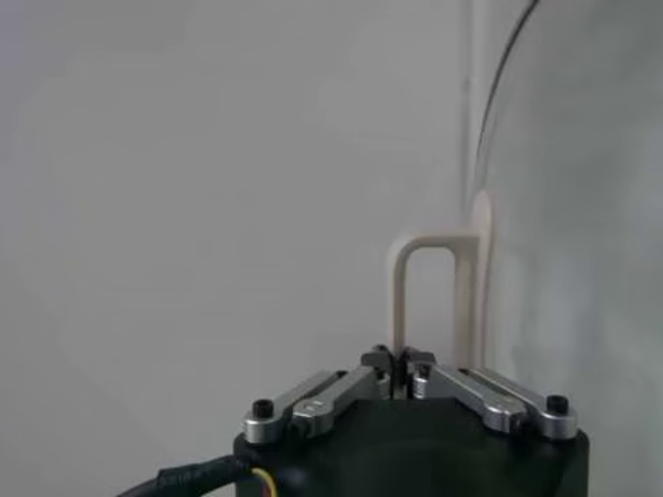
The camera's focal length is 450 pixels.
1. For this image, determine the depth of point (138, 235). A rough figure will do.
Approximately 22 inches
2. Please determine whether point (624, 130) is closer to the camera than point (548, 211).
Yes
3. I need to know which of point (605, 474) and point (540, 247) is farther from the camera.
Point (540, 247)
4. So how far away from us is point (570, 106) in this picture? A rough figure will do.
Approximately 10 inches
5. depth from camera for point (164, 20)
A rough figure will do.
Approximately 20 inches
